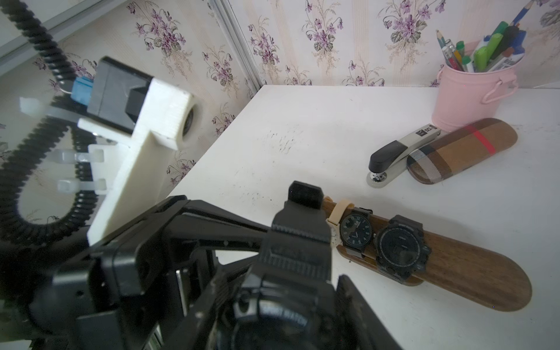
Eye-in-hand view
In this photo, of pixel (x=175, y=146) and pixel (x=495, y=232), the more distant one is pixel (x=495, y=232).
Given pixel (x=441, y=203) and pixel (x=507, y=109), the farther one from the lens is pixel (x=507, y=109).
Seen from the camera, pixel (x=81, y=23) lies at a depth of 41.1 centimeters.
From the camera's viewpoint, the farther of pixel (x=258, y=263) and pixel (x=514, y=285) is pixel (x=514, y=285).
